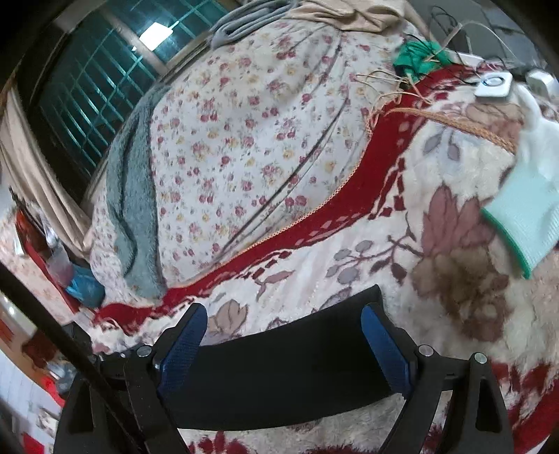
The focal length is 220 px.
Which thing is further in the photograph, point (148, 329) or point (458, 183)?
point (148, 329)

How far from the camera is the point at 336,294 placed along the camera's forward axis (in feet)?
0.76

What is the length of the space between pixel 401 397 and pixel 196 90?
70.6 centimetres

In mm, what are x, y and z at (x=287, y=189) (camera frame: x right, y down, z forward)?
(13, -127, 451)

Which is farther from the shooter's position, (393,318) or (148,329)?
(148,329)

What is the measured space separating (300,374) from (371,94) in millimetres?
511

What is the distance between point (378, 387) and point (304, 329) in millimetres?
95

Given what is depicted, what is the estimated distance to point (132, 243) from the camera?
0.61 metres

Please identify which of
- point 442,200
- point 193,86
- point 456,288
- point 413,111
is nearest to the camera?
point 456,288

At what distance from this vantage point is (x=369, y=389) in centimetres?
12.5

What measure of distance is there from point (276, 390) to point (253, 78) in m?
0.60

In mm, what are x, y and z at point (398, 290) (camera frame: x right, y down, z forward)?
(119, 43, 194)

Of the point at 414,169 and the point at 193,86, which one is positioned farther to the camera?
the point at 193,86

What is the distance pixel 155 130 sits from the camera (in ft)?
1.63

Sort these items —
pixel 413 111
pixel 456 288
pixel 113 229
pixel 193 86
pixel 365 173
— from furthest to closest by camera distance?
pixel 113 229
pixel 193 86
pixel 365 173
pixel 413 111
pixel 456 288

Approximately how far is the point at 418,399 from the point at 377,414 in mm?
106

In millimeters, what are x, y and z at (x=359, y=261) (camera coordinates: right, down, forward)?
(97, 16, 256)

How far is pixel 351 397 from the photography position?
0.13 metres

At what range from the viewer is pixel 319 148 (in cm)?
41.1

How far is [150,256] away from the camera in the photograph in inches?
23.24

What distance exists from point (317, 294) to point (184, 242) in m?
0.45

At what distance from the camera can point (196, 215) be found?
21.25 inches

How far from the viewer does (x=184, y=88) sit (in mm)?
441
